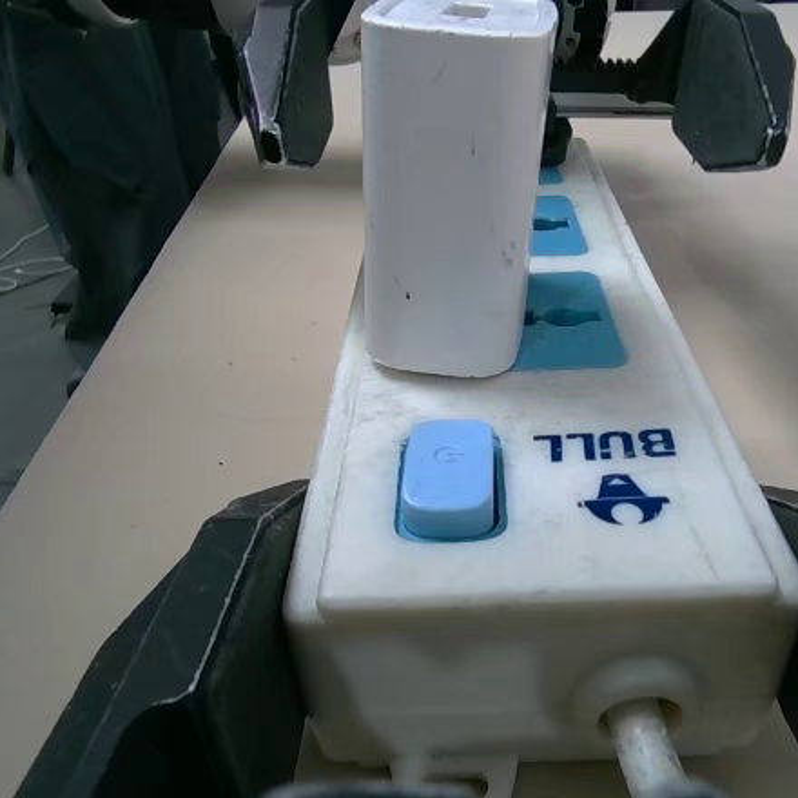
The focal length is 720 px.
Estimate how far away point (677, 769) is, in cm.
7.3
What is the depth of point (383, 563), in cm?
7.5
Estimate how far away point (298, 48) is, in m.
0.107
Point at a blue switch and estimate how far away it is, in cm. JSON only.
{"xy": [448, 499], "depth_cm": 7.7}
